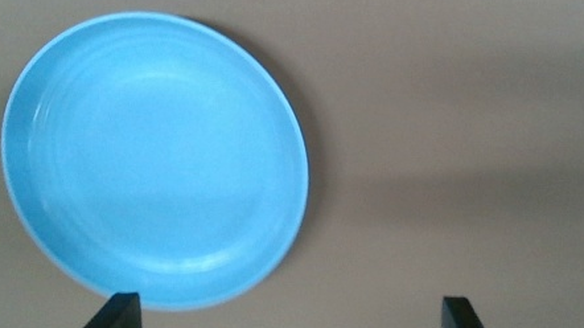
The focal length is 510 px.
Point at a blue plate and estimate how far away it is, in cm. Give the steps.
Location: (155, 150)
Opposite edges: (5, 117), (304, 200)
Size in pixels = sqrt((304 - 5)^2 + (200 - 117)^2) = 310 px
Real size ≈ 20.0 cm
Depth = focal length * real size / size in pixels = 510 * 20.0 / 310 = 32.9 cm
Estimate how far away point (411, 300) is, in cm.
36.8
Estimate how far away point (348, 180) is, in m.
0.347
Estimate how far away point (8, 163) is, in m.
0.333
